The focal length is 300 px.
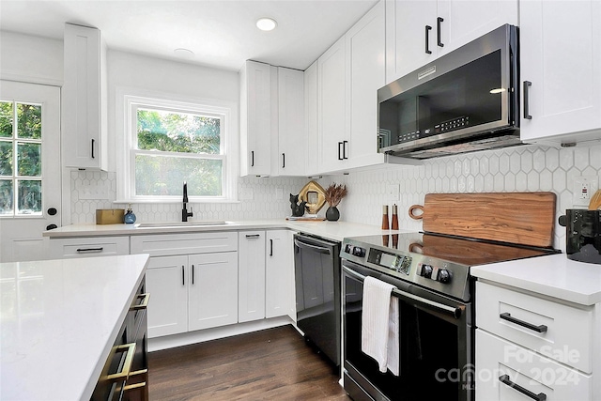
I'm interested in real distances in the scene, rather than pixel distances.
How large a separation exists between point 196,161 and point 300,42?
60.6 inches

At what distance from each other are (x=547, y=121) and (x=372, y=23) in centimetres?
140

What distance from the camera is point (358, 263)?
65.0 inches

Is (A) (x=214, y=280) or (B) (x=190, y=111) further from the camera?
(B) (x=190, y=111)

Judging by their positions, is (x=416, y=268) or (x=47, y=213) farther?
(x=47, y=213)

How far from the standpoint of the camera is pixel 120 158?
2812 millimetres

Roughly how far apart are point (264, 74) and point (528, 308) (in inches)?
112

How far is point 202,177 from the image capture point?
3.16 metres

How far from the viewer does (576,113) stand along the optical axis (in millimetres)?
1066

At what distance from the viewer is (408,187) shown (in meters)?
2.26

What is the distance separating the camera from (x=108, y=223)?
2.61 metres

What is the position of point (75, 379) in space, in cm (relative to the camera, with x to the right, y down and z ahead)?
(-33, 26, 44)

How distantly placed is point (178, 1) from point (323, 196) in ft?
6.29

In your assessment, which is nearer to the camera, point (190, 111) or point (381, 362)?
point (381, 362)

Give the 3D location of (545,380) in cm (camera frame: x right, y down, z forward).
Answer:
(70, 52, 87)

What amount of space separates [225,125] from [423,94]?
2190 millimetres

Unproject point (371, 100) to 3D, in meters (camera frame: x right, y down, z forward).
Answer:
(0.49, -0.69, 2.11)

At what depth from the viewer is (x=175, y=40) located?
2574 millimetres

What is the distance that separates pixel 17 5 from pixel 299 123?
2295 millimetres

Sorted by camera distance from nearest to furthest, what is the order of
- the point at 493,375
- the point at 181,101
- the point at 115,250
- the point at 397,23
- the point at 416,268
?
the point at 493,375 < the point at 416,268 < the point at 397,23 < the point at 115,250 < the point at 181,101

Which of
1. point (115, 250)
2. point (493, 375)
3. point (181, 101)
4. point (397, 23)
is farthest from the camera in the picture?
point (181, 101)

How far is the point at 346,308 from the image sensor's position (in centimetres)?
178

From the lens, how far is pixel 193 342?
2.46 meters
